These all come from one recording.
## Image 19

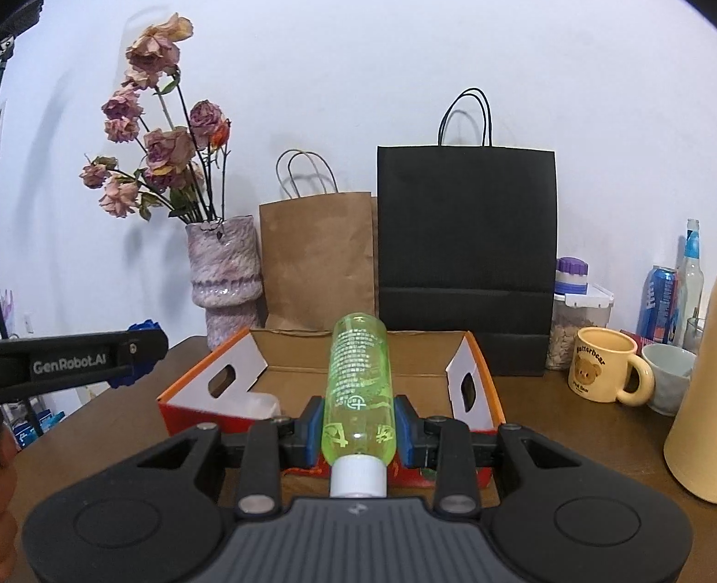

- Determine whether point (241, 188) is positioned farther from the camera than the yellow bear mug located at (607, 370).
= Yes.
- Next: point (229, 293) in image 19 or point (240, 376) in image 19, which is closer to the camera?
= point (240, 376) in image 19
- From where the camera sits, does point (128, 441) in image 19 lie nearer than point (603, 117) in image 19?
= Yes.
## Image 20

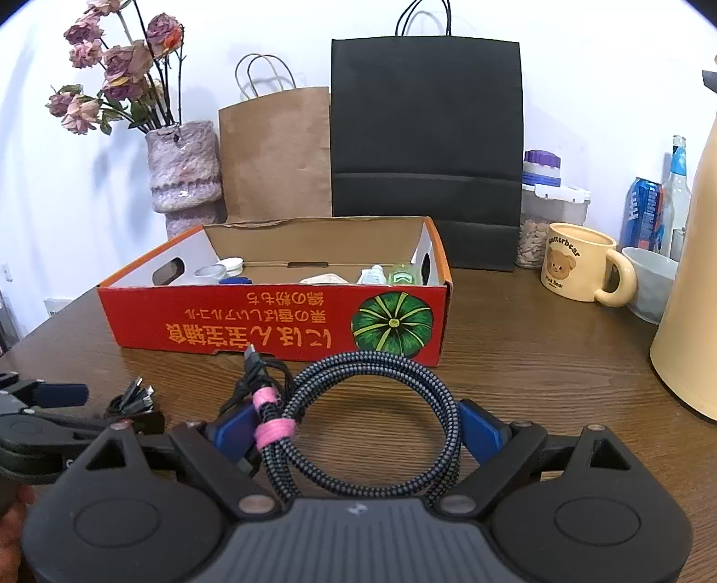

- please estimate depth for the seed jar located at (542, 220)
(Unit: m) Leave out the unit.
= 0.426
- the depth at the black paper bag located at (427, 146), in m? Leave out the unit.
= 0.416
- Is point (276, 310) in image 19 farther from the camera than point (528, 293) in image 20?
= Yes.
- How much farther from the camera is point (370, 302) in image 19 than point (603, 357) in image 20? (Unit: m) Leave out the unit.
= 0.288
